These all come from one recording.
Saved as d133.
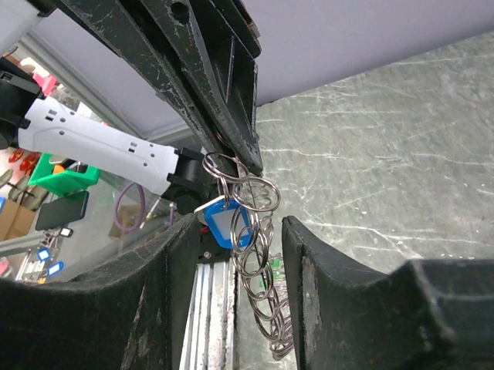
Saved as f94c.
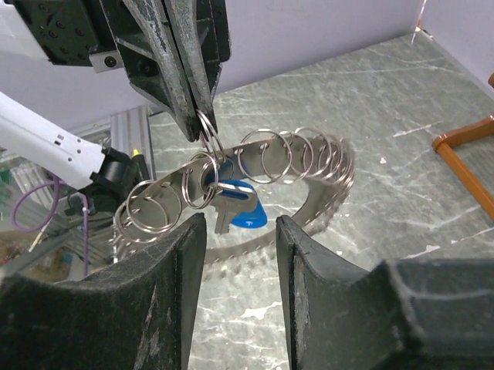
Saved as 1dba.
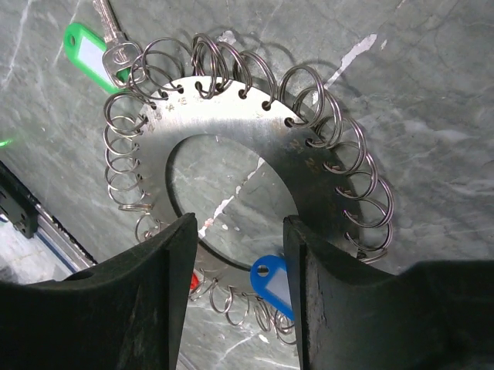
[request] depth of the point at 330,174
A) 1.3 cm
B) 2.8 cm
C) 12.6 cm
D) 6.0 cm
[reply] C) 12.6 cm
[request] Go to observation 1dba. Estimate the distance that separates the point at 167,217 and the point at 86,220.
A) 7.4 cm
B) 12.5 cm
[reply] B) 12.5 cm
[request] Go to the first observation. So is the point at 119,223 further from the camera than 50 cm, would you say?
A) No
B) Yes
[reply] B) Yes
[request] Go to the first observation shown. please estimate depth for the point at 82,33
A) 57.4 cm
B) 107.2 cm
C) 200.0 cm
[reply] A) 57.4 cm
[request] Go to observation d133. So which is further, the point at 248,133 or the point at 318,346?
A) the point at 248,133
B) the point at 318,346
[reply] A) the point at 248,133
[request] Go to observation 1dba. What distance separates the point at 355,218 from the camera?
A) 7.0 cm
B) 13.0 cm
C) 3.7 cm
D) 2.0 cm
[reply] B) 13.0 cm
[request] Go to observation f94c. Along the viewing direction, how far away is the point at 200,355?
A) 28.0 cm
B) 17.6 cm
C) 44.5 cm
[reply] C) 44.5 cm
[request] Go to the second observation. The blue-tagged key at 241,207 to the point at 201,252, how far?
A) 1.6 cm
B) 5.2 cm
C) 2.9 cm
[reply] C) 2.9 cm
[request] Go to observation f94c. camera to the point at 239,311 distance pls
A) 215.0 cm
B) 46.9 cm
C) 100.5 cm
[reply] B) 46.9 cm
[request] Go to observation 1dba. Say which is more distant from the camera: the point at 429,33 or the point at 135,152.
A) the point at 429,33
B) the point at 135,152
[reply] B) the point at 135,152
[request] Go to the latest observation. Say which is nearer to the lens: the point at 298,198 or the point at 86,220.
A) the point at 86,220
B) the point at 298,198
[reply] B) the point at 298,198
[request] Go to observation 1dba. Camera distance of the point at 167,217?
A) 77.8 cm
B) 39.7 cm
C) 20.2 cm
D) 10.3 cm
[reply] C) 20.2 cm
